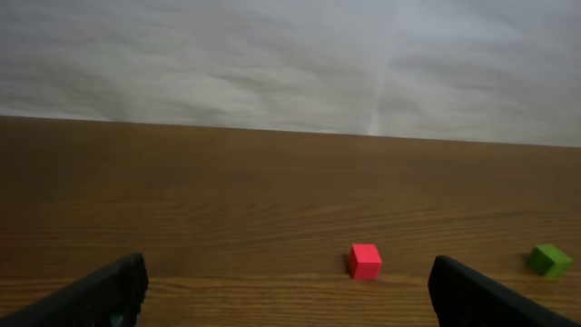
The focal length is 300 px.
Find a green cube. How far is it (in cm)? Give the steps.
Position in the image: (549, 260)
Opposite edges: (538, 274), (557, 248)
Size in pixels = √((557 - 538)² + (274 - 248)²) = 32 px
Real size ≈ 3.9 cm
Distance = focal length × real size / size in pixels = 300 × 3.9 / 32 = 36.6 cm
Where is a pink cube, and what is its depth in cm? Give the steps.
Position in the image: (365, 260)
Opposite edges: (365, 243), (365, 279)
Size in pixels = 279 - 243 = 36 px
Real size ≈ 3.7 cm
Distance = focal length × real size / size in pixels = 300 × 3.7 / 36 = 30.8 cm
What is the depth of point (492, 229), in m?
0.41
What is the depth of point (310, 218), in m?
0.40
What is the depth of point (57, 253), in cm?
31.1
